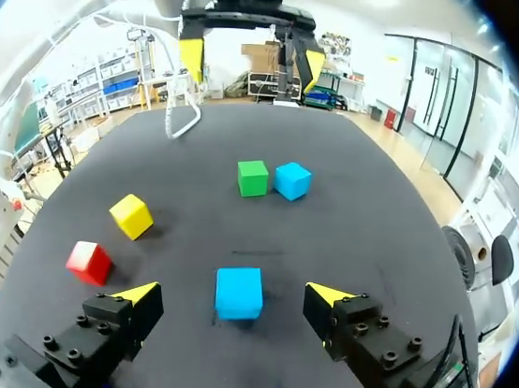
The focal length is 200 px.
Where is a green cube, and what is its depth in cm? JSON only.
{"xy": [254, 176], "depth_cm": 21.3}
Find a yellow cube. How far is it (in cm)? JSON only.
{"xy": [131, 214], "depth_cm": 16.9}
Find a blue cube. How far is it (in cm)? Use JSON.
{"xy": [239, 297], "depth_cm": 12.0}
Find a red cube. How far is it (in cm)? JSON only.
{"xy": [89, 261], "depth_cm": 13.1}
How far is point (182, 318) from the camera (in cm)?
13.5
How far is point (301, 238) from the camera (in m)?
0.190
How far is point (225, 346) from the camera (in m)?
0.122
